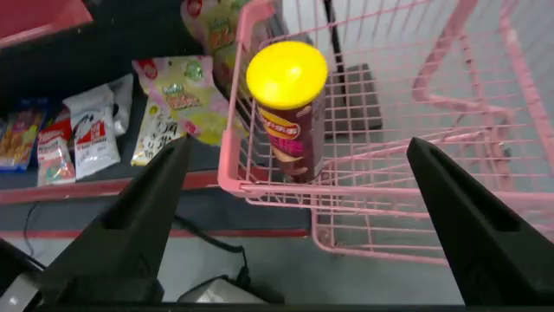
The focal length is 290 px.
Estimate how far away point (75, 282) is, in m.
0.06
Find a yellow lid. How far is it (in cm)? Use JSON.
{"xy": [287, 68], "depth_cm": 25.0}
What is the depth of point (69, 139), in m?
0.74
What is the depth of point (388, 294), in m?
0.86
